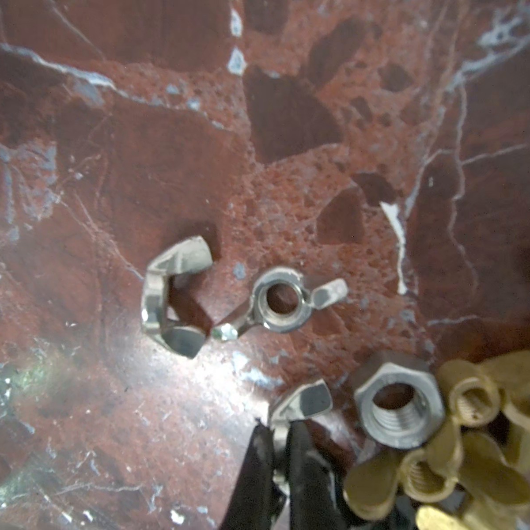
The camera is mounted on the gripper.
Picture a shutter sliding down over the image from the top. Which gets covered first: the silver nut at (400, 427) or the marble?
The marble
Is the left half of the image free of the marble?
Yes
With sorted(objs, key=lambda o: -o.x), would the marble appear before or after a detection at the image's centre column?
Before
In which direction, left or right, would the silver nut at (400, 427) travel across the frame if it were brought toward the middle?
Left
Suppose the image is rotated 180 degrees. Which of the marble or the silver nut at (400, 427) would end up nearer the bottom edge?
The marble
